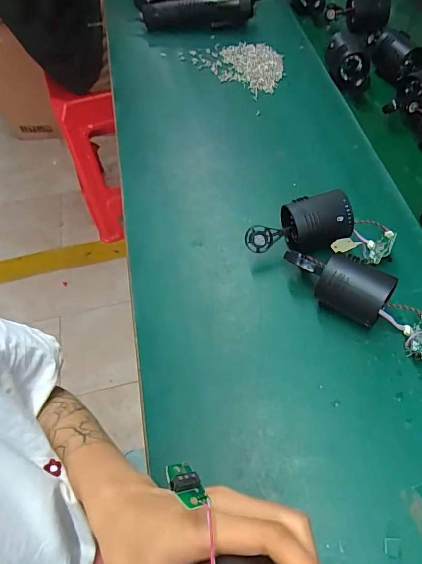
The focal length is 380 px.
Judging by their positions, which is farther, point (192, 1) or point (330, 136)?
point (192, 1)

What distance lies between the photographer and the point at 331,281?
1.157 ft

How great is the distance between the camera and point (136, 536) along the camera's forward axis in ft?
0.662

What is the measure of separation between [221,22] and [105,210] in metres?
0.905

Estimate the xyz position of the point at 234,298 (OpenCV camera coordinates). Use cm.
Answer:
(3.0, 2.3, 41.8)

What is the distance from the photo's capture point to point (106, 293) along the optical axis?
1.419 m

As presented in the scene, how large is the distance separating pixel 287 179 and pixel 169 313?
0.816 feet

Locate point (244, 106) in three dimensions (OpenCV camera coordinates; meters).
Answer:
(0.064, -0.265, 0.643)

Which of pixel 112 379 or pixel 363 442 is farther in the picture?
pixel 112 379

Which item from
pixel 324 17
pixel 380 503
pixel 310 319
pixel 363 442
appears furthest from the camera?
pixel 324 17

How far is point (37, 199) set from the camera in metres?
1.856

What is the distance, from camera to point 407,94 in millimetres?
583

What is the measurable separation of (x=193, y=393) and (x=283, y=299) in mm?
139

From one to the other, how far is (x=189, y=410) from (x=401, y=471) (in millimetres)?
191

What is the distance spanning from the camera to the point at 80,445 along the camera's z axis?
0.311 m

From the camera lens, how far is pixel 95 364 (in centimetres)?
122.1

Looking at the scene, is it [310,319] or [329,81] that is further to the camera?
[329,81]

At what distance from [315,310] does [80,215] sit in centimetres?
146.5

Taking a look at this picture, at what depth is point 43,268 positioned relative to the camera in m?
1.616

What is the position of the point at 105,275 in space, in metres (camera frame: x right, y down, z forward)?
(-0.355, 0.000, 1.476)

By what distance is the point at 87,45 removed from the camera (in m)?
1.163

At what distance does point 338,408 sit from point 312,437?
3.7 centimetres

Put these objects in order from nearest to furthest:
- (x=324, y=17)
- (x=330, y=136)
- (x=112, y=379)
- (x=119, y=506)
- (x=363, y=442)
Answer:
(x=119, y=506)
(x=363, y=442)
(x=330, y=136)
(x=324, y=17)
(x=112, y=379)
